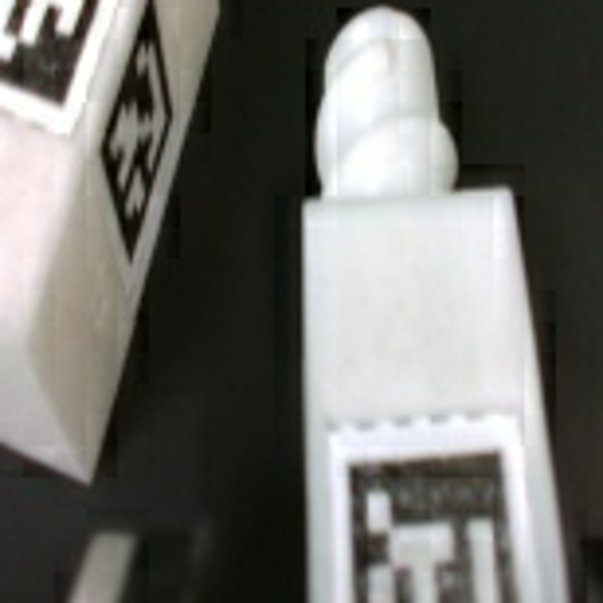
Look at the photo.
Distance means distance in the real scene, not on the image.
The Euclidean distance from pixel (5, 377) to pixel (601, 514) measures 10 centimeters.
Pixel (601, 514) is at a depth of 11 centimeters.
From pixel (236, 467) to pixel (37, 150) it is 4 centimeters.
